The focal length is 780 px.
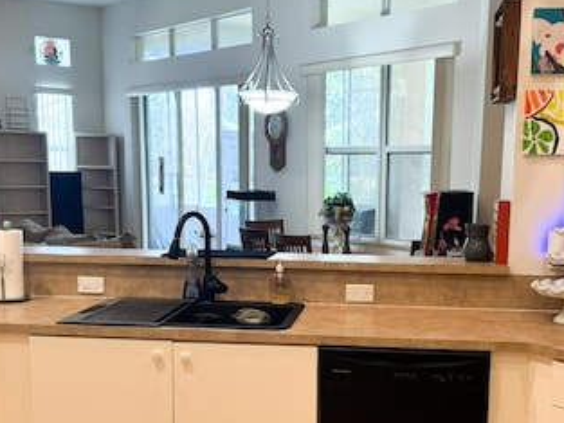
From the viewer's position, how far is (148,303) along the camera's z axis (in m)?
3.18

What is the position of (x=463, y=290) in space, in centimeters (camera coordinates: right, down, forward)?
(74, 32, 309)

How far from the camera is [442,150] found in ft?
19.6

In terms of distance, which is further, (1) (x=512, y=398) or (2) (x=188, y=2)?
(2) (x=188, y=2)

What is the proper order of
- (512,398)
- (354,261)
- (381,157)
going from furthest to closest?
(381,157) > (354,261) > (512,398)

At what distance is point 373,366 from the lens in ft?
8.44

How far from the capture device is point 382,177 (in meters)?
6.65

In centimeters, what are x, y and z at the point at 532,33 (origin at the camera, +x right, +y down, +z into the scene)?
(94, -66, 293)

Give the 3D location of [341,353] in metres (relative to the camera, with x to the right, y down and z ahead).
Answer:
(0.20, 0.49, 2.61)

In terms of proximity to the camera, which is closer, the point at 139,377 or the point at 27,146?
the point at 139,377

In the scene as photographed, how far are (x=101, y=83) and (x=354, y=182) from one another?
486 centimetres

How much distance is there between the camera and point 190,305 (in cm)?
311

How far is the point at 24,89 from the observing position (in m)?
10.00

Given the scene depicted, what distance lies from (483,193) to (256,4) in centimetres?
429

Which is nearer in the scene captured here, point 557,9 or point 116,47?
point 557,9

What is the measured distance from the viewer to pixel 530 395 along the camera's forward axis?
8.30 ft

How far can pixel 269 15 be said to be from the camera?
7816mm

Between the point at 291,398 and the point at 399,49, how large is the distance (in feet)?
14.0

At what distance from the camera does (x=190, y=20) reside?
8.97 meters

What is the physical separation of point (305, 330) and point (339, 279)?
0.54 meters

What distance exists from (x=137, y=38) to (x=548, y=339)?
330 inches

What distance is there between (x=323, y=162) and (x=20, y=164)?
14.0 feet

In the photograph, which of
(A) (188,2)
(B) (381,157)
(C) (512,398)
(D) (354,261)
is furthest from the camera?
(A) (188,2)
